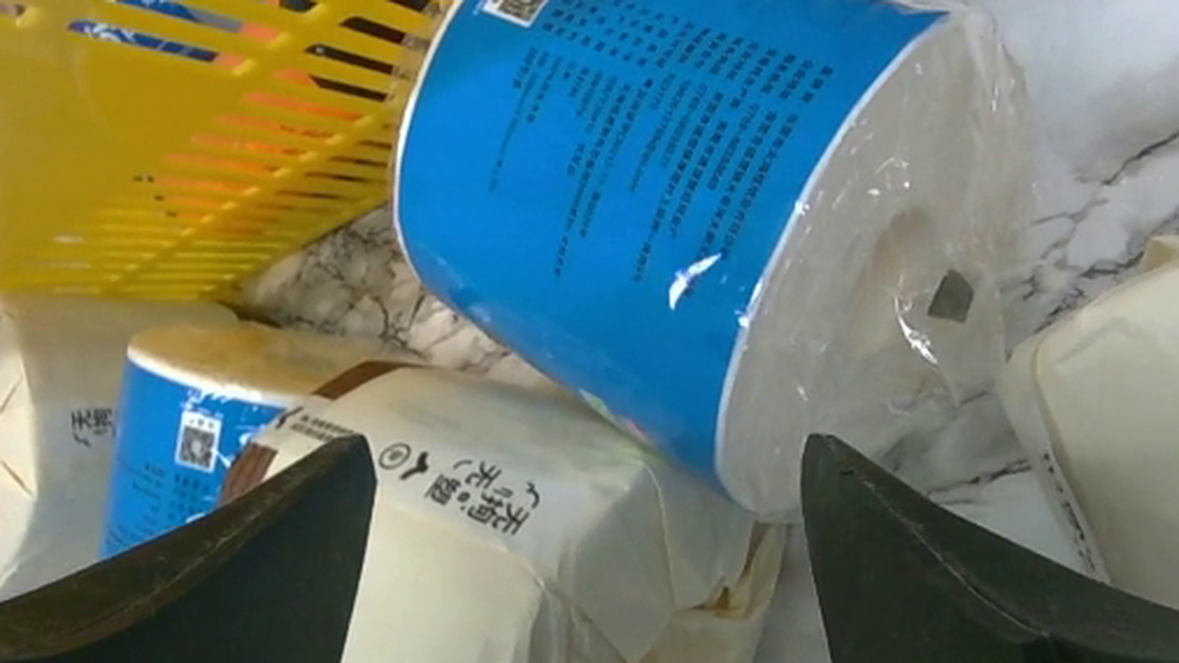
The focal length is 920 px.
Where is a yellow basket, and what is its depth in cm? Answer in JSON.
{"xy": [73, 140], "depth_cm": 23.8}
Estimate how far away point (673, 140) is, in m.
0.162
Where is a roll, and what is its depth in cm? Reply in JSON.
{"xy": [719, 182], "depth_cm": 15.6}
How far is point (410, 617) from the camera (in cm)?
19.2
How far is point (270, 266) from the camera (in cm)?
41.7
